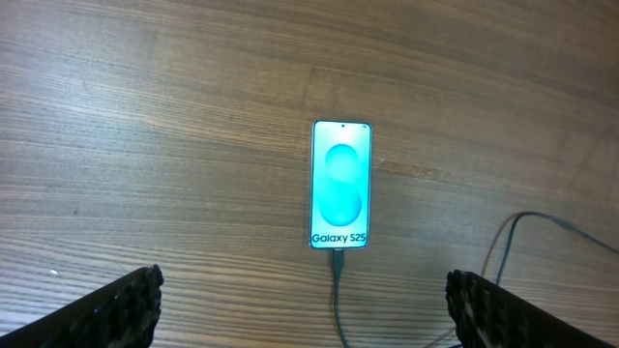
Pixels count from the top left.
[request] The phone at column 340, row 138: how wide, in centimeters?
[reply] 6.8 centimeters
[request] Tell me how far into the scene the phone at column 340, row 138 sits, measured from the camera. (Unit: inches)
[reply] 14.0 inches
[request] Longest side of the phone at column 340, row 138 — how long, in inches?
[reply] 5.6 inches
